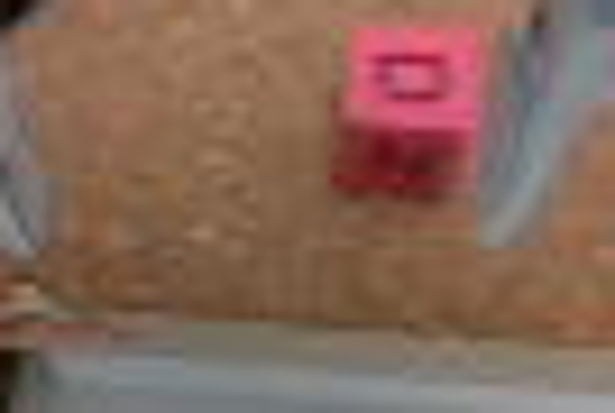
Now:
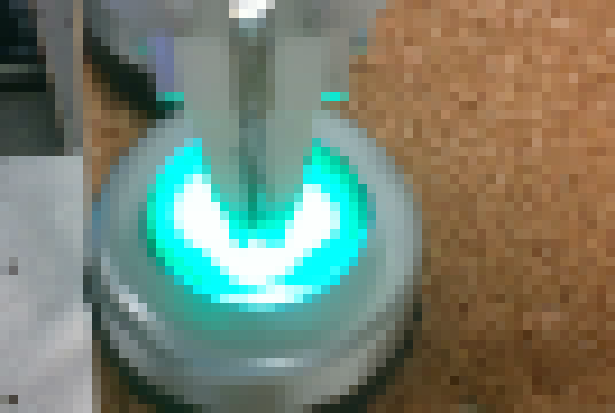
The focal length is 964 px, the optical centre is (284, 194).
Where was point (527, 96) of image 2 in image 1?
[184, 59]
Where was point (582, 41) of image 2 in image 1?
[251, 21]
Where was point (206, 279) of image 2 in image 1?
out of view
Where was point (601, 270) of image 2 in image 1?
[177, 206]
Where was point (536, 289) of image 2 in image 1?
[118, 211]
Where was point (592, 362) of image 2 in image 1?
[134, 273]
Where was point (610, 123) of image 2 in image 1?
[241, 93]
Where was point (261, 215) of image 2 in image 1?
out of view
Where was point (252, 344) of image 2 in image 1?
out of view
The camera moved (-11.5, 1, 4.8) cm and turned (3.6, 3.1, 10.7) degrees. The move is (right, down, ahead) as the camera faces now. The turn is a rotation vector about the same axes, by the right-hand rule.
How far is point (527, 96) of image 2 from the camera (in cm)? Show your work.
Same point in image 1: (184, 59)
Lens distortion: small
Corrected for the turn = (184, 59) rotated by (-3.6, -3.1, -10.7) degrees = (114, 145)
Shift in x = 114 − 527 = -413 px
Pixels from centre = 114 − 284 = -170 px
Depth = (focal length × move right − pixels from centre × move ahead) ÷ shift = (964 × (-11.5) − (-170) × 4.8) ÷ (-413) = (-11086 − (-816)) ÷ (-413) = -10270 ÷ (-413) = 24.9 cm
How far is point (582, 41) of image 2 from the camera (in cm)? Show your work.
Same point in image 1: (251, 21)
Lens distortion: small
Corrected for the turn = (251, 21) rotated by (-3.6, -3.1, -10.7) degrees = (174, 96)
Shift in x = 174 − 582 = -408 px
Pixels from centre = 174 − 284 = -110 px
Depth = (focal length × move right − pixels from centre × move ahead) ÷ shift = (964 × (-11.5) − (-110) × 4.8) ÷ (-408) = (-11086 − (-528)) ÷ (-408) = -10558 ÷ (-408) = 25.9 cm
